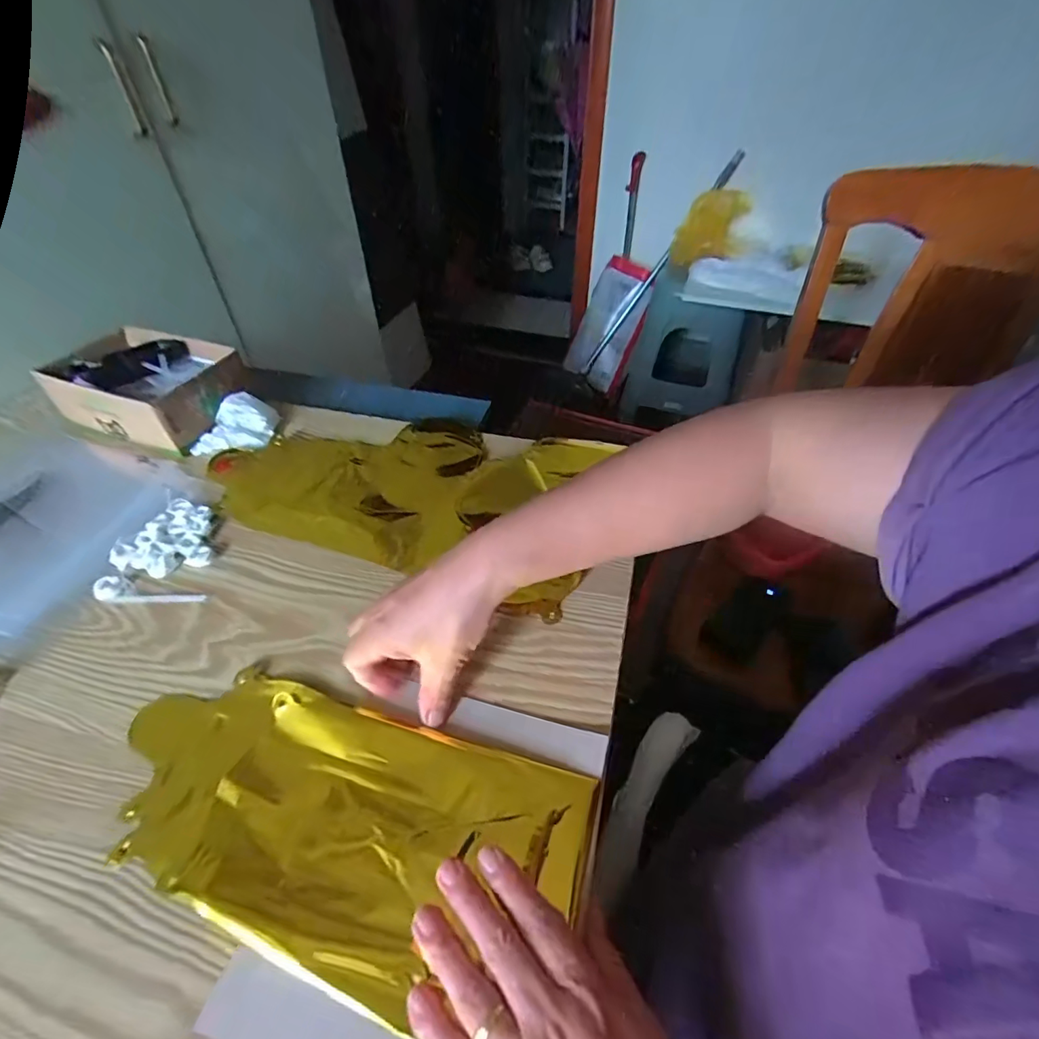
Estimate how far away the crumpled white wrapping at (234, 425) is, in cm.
55.5
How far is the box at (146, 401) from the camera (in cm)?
58.0
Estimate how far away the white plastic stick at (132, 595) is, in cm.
41.0
